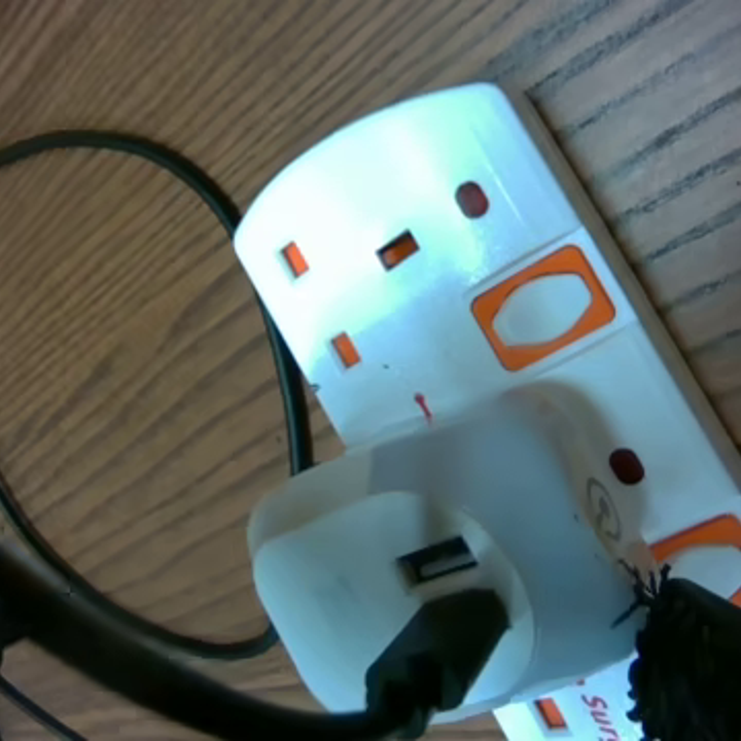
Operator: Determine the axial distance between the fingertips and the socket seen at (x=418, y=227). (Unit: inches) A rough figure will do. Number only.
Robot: 2
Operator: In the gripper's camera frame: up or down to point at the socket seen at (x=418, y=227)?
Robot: up
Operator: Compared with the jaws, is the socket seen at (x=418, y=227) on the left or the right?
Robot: right
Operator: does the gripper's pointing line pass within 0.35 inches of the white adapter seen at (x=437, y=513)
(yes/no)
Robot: No.
